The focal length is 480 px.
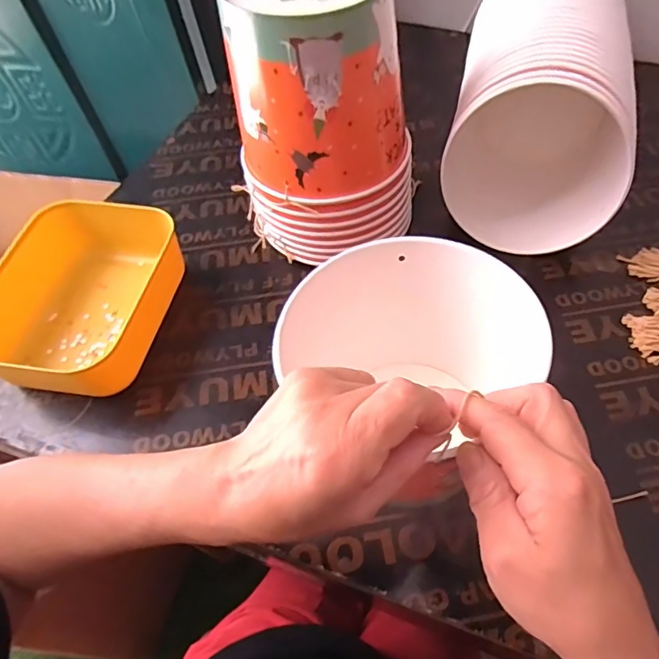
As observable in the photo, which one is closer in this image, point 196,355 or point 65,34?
point 196,355

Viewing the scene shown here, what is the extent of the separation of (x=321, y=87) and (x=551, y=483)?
33.6cm

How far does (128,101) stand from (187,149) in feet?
0.66

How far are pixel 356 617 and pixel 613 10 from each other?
71.5 cm

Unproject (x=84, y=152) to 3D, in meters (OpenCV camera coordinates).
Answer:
(-0.394, -0.275, 0.918)

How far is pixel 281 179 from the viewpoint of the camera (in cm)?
46.3

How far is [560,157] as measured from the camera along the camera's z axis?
51.6cm

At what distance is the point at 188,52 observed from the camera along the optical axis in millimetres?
724

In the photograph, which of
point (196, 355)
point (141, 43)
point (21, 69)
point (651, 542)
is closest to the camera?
point (651, 542)

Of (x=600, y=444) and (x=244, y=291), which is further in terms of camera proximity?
(x=244, y=291)

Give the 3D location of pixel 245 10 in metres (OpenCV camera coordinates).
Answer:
(-0.056, -0.224, 0.408)

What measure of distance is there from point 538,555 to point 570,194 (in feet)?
1.48

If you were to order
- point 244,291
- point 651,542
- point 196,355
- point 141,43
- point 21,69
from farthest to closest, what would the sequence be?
1. point 21,69
2. point 141,43
3. point 244,291
4. point 196,355
5. point 651,542

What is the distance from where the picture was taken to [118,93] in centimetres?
80.7

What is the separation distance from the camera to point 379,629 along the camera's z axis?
53.5 centimetres

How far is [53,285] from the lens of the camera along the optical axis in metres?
0.53

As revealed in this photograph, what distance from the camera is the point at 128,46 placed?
74.1cm

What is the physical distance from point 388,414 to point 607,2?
51.3 cm

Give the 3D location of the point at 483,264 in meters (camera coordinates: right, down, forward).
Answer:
(0.117, -0.044, 0.363)

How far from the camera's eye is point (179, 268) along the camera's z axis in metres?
0.51

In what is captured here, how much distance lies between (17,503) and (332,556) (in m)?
0.20

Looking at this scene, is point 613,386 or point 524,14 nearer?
point 613,386

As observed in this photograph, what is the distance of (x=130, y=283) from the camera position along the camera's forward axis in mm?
521
